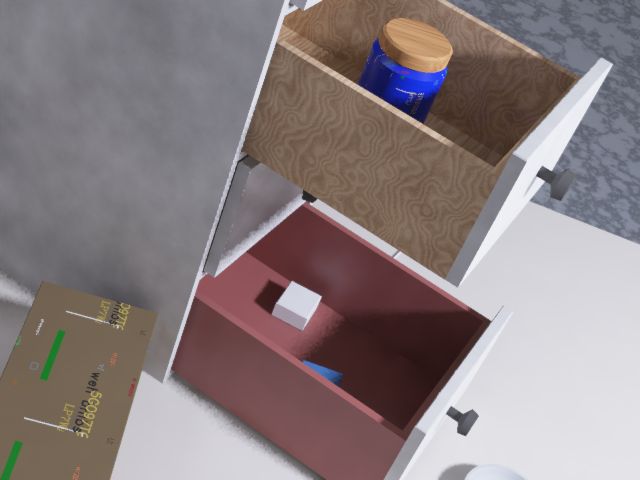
front-most of pixel column 45, row 82, the block at pixel column 296, row 305	pixel column 45, row 82
front-most of pixel column 259, row 294, pixel column 410, row 456	pixel column 410, row 456
front-most of pixel column 479, row 376, pixel column 222, row 393	pixel column 222, row 393
real distance the block at pixel column 296, row 305 to pixel column 45, row 82	14 inches
depth to pixel column 166, row 362	40 inches
pixel column 326, row 359 depth value	44 inches
